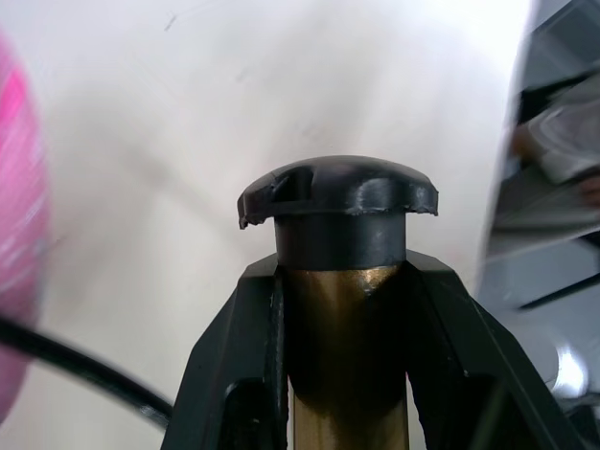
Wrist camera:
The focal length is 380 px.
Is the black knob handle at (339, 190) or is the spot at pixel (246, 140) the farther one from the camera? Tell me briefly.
The spot at pixel (246, 140) is further away.
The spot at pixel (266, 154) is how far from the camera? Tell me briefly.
Looks like 0.23 metres.
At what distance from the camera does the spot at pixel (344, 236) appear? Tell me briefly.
Its depth is about 0.07 metres.
